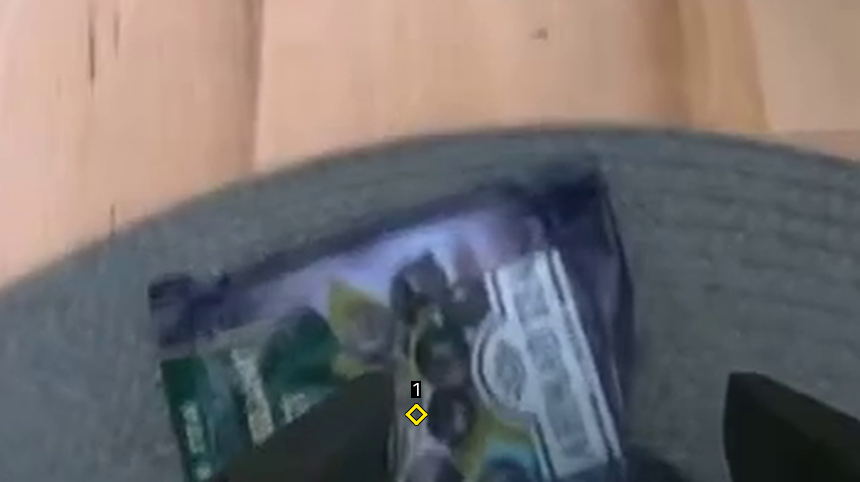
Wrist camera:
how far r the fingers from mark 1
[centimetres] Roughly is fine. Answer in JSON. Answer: {"result_cm": 2}
